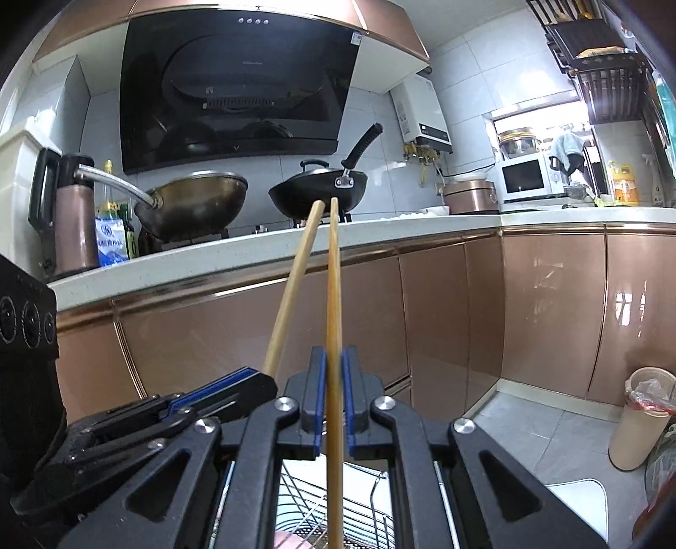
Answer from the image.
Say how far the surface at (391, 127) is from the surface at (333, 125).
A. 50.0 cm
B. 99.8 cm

A

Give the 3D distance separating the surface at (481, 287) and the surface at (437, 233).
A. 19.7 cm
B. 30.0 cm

B

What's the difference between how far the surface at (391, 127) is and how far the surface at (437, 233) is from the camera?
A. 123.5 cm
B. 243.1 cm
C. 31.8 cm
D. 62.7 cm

D

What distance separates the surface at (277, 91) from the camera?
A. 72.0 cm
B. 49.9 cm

A

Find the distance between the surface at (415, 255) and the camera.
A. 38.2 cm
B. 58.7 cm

B

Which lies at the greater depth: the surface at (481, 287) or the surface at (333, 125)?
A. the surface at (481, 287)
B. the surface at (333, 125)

B

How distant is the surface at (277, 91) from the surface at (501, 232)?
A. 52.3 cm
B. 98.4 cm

B

